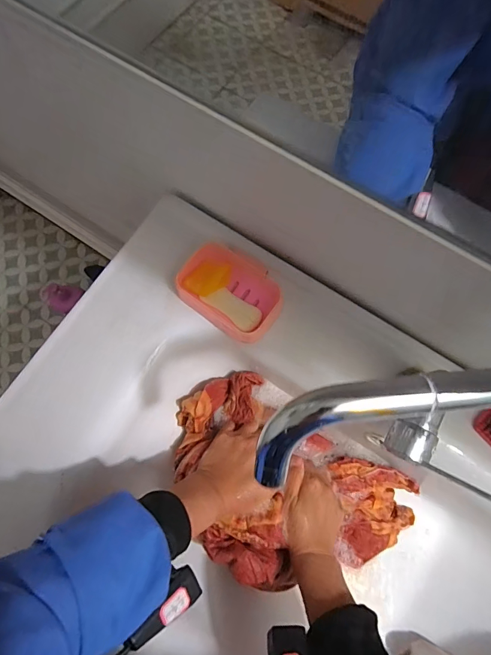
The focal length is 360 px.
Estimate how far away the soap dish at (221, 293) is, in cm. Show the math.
Edge pixels: (187, 259), (273, 323)
Physical span ≈ 13.0 cm
Span in the image = √((273 − 187)² + (323 − 259)²) = 107 px
Depth = focal length × physical span ÷ span in the image = 360 × 13.0 ÷ 107 = 43.7 cm
